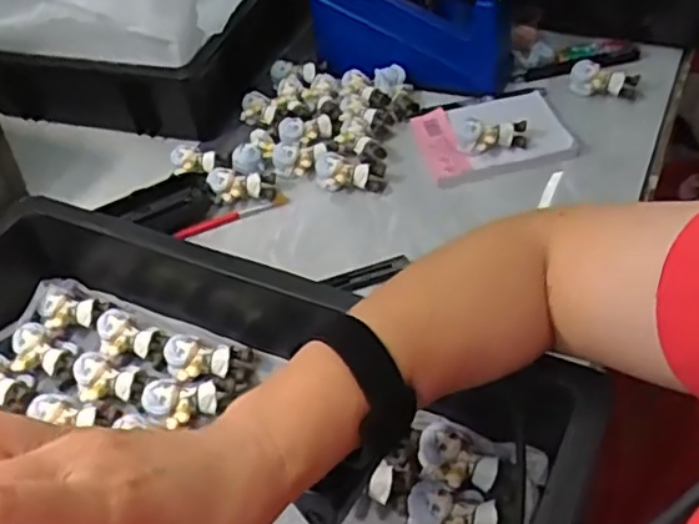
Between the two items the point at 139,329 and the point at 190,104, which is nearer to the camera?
the point at 139,329

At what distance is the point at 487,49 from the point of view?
618 mm

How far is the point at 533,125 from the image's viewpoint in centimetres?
59.5

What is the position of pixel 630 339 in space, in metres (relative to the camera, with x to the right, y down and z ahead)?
(0.135, 0.037, 0.339)

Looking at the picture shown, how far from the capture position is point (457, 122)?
0.610 meters

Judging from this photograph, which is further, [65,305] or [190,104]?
[190,104]

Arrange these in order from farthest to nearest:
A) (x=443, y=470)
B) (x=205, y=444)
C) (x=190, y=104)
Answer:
(x=190, y=104), (x=443, y=470), (x=205, y=444)

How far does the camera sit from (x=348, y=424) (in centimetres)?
31.4

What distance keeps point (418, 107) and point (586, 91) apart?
0.478ft

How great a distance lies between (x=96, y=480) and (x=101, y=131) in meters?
0.542

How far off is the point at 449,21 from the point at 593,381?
356 millimetres

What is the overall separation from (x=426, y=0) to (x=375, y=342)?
0.381m

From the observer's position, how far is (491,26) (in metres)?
0.609

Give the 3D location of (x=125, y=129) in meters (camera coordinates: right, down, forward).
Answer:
(-0.223, -0.132, 0.706)

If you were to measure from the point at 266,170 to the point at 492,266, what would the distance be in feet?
1.128

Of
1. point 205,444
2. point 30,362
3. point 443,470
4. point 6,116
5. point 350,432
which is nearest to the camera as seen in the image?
point 205,444

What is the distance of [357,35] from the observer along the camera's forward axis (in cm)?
66.3

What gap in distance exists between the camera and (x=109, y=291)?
1.861 feet

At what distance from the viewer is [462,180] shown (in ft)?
1.965

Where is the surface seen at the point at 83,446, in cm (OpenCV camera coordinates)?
(-9.6, 6.6, 25.4)

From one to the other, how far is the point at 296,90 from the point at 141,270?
0.786 ft

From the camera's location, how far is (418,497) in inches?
16.03

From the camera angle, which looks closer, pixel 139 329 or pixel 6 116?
pixel 139 329
